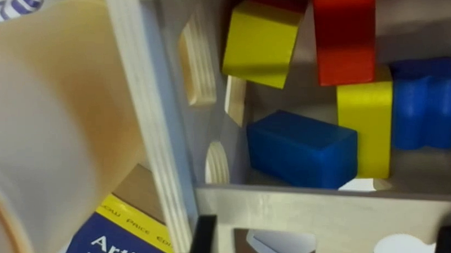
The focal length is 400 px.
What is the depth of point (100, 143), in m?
0.16
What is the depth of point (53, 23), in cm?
18.0
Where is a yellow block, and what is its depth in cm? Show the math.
Location: (364, 99)
Opposite edges: (364, 83), (364, 177)
Apparent size = 177 - 83 = 94 px
Real size ≈ 5.1 cm
Depth = focal length * real size / apparent size = 400 * 5.1 / 94 = 21.7 cm
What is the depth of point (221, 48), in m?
0.19
